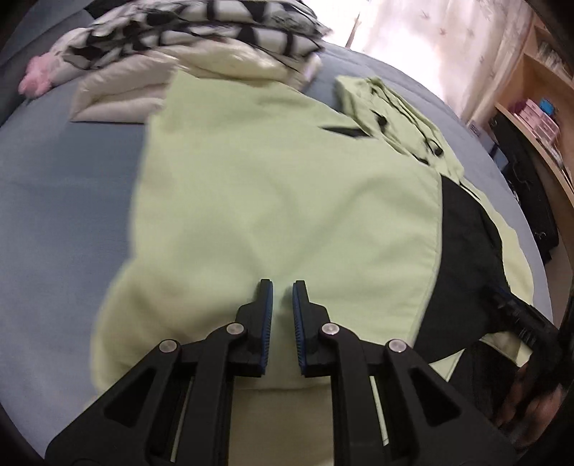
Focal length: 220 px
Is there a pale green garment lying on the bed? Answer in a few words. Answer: Yes, there is.
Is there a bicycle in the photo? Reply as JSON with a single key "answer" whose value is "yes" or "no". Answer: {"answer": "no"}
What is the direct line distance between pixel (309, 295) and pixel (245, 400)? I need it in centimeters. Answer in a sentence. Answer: The 3D distance between pixel (309, 295) and pixel (245, 400) comes to 7.2 cm.
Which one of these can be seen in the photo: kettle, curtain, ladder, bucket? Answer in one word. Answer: Curtain
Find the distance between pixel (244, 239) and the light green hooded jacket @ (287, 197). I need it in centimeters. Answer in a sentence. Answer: The straight-line distance between pixel (244, 239) and the light green hooded jacket @ (287, 197) is 4.5 cm.
